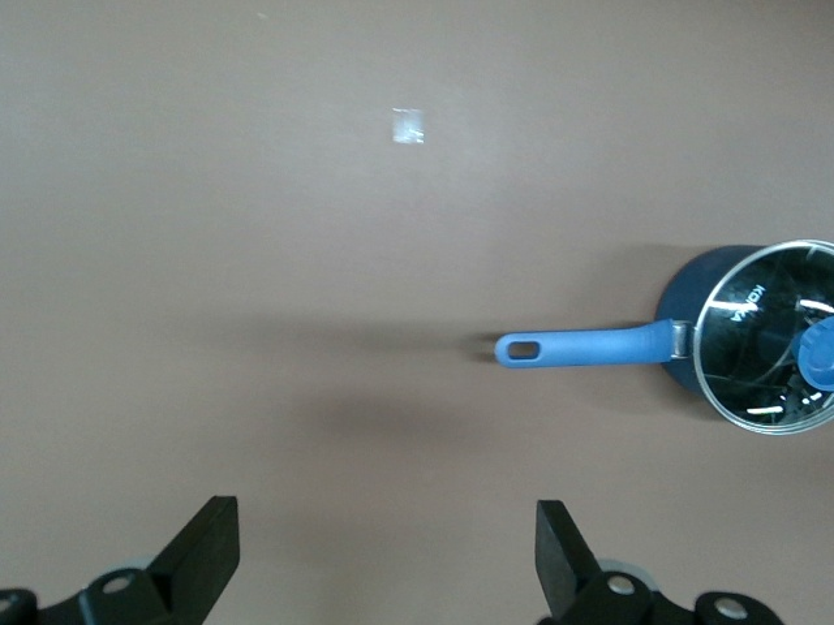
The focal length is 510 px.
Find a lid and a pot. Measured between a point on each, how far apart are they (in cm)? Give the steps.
Lid: at (777, 293), depth ≈ 42.3 cm
Pot: at (743, 331), depth ≈ 43.3 cm
Gap in the image plane ≈ 3.9 cm
Depth gap = 43.3 - 42.3 = 1.0 cm
Distance = √(gap in the image plane² + depth gap²) = √(3.9² + 1.0²) = 4.0 cm
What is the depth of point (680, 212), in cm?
49.2
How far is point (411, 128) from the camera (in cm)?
46.7
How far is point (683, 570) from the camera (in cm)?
55.0
